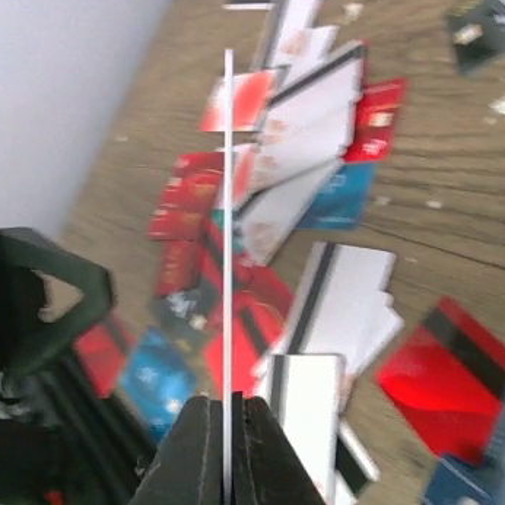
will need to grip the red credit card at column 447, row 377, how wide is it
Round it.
5 centimeters
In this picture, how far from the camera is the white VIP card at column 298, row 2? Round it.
46 centimeters
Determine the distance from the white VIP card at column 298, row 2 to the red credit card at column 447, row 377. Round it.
33 centimeters
